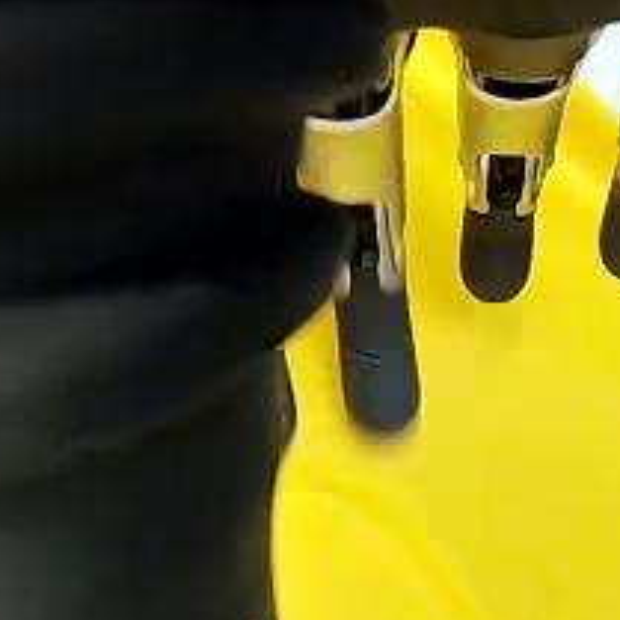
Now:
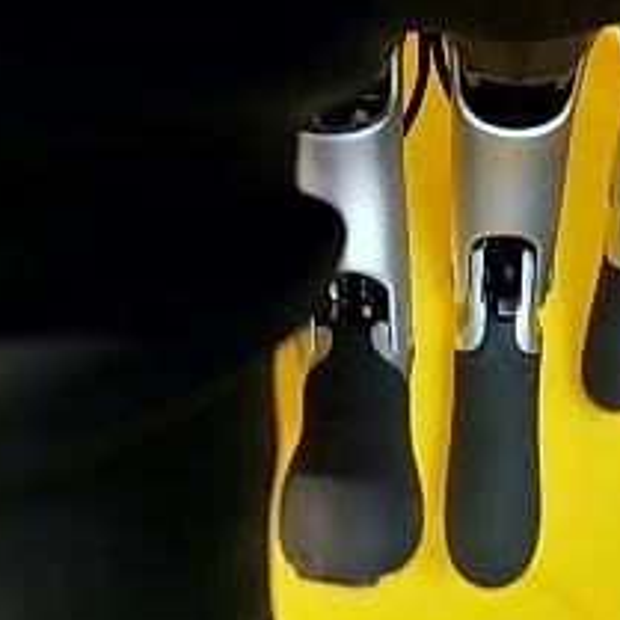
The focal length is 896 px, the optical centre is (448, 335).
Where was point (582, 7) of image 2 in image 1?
on the gripper
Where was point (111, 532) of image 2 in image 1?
on the gripper
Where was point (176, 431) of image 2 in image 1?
on the gripper
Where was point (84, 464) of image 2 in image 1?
on the gripper
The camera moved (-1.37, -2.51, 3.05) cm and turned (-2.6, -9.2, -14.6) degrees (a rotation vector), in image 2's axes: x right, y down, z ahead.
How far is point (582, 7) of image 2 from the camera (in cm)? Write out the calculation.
Same point in image 1: it moves with the camera, so can't triangulate
Depth by eye ≈ 7.6 cm
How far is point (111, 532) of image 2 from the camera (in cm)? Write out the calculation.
Same point in image 1: it moves with the camera, so can't triangulate
Depth by eye ≈ 5.3 cm
